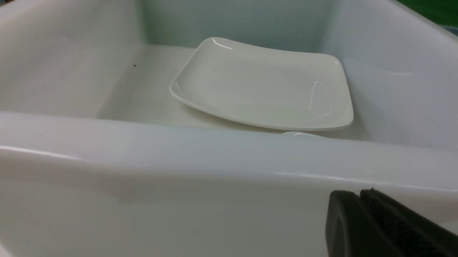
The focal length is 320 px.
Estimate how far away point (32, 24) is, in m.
0.260
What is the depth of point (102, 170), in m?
0.128
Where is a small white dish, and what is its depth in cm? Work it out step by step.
Pixel: (261, 86)
Edges: (178, 72), (350, 99)
Size in the image = √((350 − 178)² + (99 − 72)²) = 174 px
Real size ≈ 24.6 cm
Depth = focal length × real size / size in the image = 320 × 24.6 / 174 = 45.2 cm
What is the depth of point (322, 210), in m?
0.138
